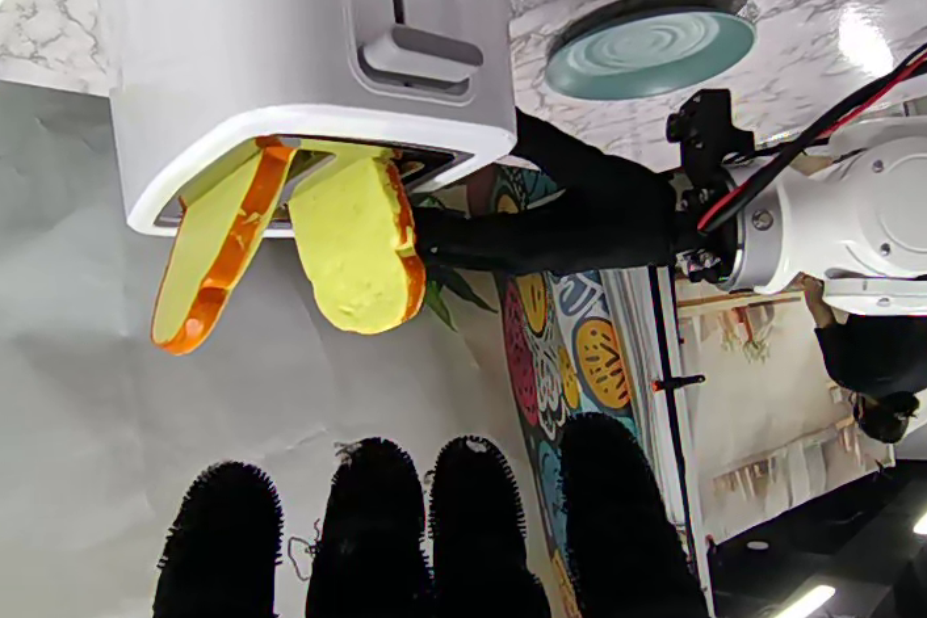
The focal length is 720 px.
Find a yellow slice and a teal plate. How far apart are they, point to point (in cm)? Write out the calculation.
Yellow slice: pixel (222, 227), depth ~ 30.0 cm
Teal plate: pixel (642, 57), depth ~ 65.9 cm
Gap in the image plane ~ 30.9 cm
Depth gap = 65.9 - 30.0 = 35.9 cm
Straight-line distance = sqrt(gap in the image plane**2 + depth gap**2) = sqrt(30.9**2 + 35.9**2) = 47.4 cm
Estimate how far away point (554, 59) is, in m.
0.611
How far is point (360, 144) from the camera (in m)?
0.298
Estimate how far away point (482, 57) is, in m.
0.277
